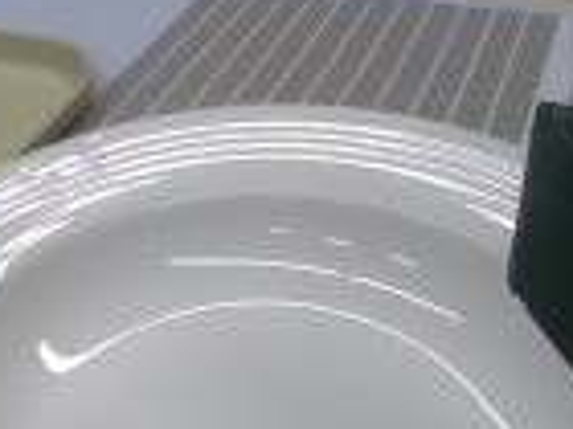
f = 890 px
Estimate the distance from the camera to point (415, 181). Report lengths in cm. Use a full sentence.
Seen from the camera, point (415, 181) lies at a depth of 23.9 centimetres.
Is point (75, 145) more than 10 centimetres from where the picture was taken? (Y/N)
Y
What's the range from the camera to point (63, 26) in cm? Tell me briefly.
The depth at point (63, 26) is 37.7 centimetres.
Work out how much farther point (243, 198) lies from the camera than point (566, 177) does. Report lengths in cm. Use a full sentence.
The additional distance from the camera to point (243, 198), beyond point (566, 177), is 14.9 centimetres.
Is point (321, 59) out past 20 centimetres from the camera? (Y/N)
Y
